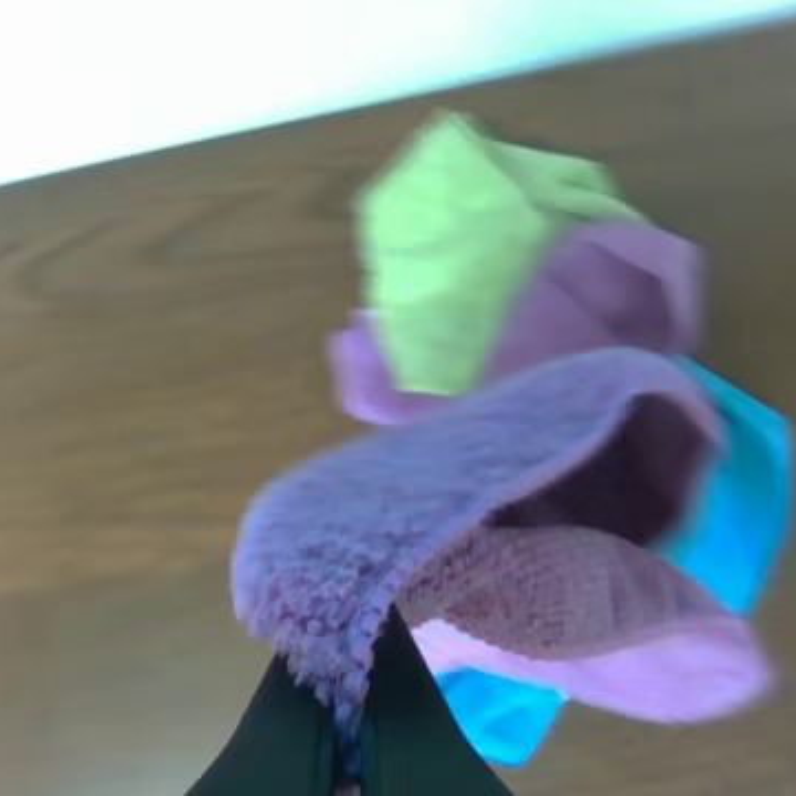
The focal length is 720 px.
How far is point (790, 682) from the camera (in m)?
0.381
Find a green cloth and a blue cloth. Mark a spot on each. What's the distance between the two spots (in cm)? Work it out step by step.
Green cloth: pixel (472, 200), depth ≈ 47.2 cm
Blue cloth: pixel (724, 549), depth ≈ 39.3 cm
Difference across the image ≈ 24.7 cm
Depth difference = 47.2 - 39.3 = 7.9 cm
Straight-line distance = sqrt(difference across the image^2 + depth difference^2) = sqrt(24.7^2 + 7.9^2) = 25.9 cm
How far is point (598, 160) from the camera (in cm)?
52.2
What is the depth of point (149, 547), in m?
0.474
